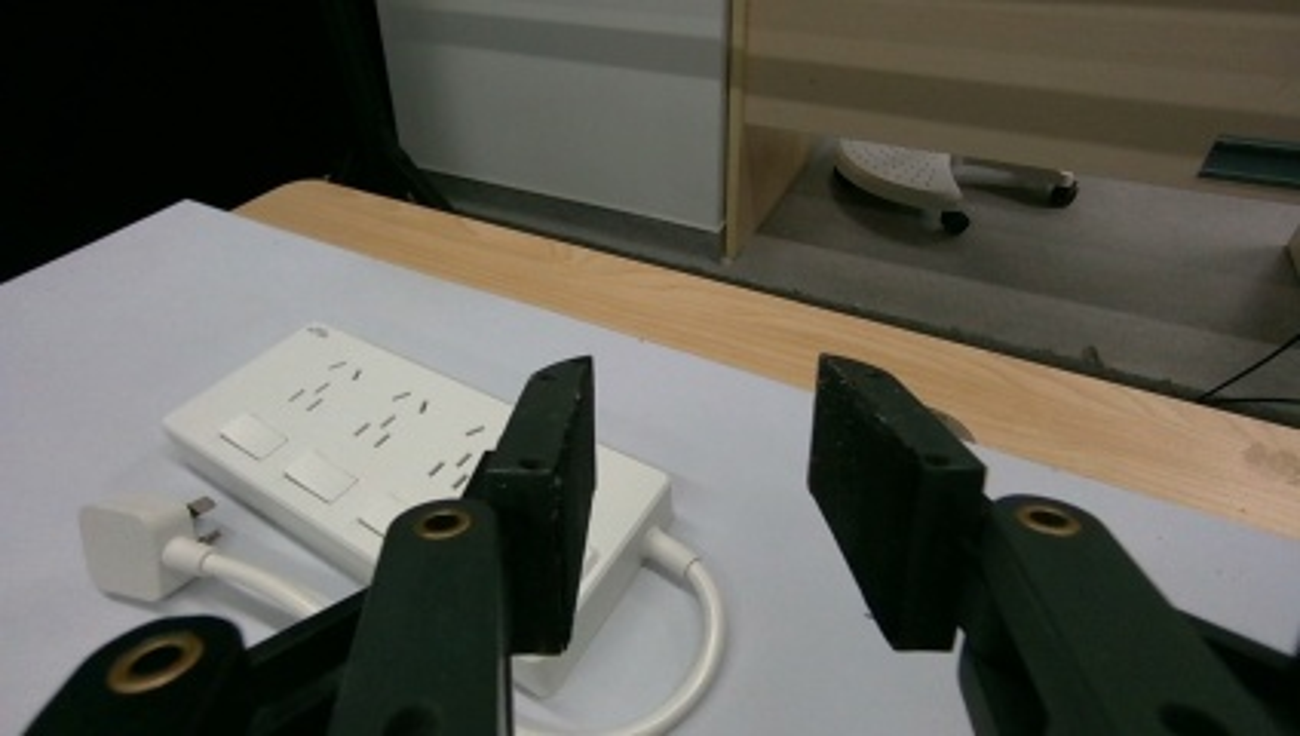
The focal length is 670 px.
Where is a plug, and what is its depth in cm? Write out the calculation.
Pixel: (133, 525)
Edges: (142, 599), (147, 498)
Span in pixels = sqrt((147 - 142)^2 + (599 - 498)^2) = 101 px
Actual span ≈ 3.8 cm
Distance = focal length * actual span / span in pixels = 670 * 3.8 / 101 = 25.2 cm
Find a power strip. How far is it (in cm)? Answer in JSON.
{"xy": [335, 433], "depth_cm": 27.9}
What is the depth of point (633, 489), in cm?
25.0
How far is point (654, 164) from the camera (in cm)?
149.3
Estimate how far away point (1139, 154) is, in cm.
109.9
